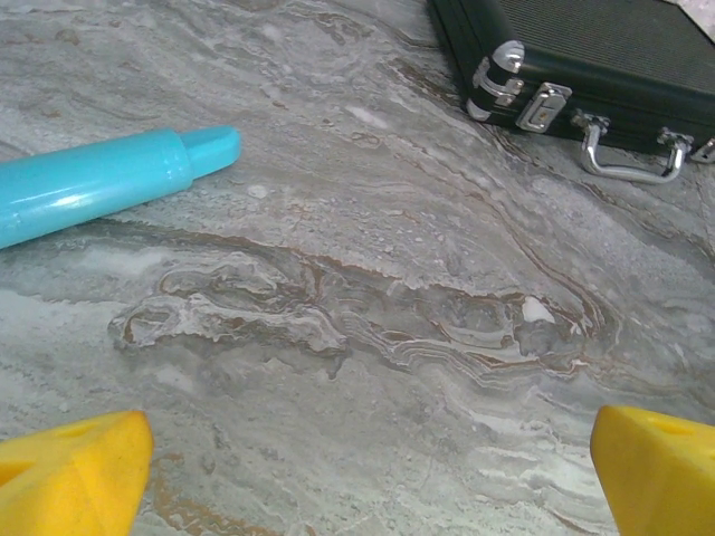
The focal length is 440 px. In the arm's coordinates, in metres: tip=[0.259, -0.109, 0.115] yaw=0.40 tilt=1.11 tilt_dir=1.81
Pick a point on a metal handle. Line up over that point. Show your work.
Metal handle: at (623, 172)
Going straight down, the gripper lands at: (291, 505)
Gap right in the picture ≈ 0.253 m
Gap up in the picture ≈ 0.256 m
Picture right, in the arm's axes = (cos(yaw), sin(yaw)) = (cos(0.40), sin(0.40)) = (0.921, 0.389)
Picture up, in the arm's axes = (-sin(yaw), cos(yaw)) = (-0.389, 0.921)
Move = gap right * picture right + gap up * picture up = 0.253 * (0.921, 0.389) + 0.256 * (-0.389, 0.921) = (0.133, 0.334) m
Target = tip + move = (0.259, -0.109) + (0.133, 0.334) = (0.392, 0.225) m
Distance to move = sqrt(0.133^2 + 0.334^2) = 0.360 m
Already lined up (within 0.02 m)? 0.360 >= 0.02, so no
